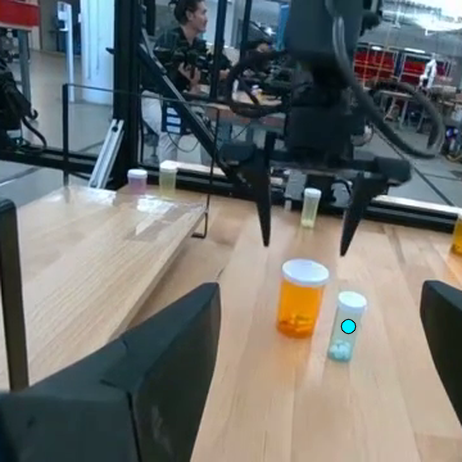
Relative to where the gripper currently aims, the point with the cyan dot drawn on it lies 1.6 inches to the right and 6.2 inches down.
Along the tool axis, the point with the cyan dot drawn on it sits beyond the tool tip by 8.8 inches.
